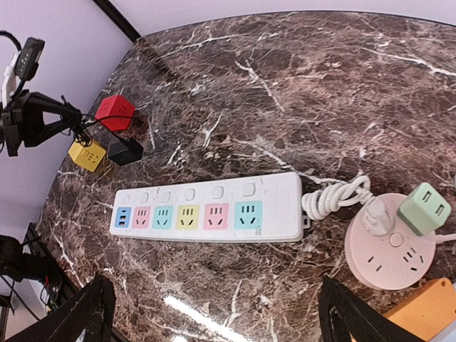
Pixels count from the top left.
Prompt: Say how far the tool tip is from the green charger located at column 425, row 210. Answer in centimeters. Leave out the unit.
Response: 18.6

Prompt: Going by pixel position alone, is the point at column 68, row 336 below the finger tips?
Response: yes

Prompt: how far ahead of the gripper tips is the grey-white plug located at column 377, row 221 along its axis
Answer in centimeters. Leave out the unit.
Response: 9.2

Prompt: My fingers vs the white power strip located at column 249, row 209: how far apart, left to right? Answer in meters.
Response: 0.032 to the right

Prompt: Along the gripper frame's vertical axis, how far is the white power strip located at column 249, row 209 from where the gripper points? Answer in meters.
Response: 0.073 down

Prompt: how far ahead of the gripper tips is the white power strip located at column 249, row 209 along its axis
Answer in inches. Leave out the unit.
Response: 6.7

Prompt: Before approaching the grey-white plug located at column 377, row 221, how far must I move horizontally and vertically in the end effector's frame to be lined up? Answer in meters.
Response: 0.145 to the right, 0.037 down

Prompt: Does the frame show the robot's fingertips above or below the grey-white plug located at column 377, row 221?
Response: below

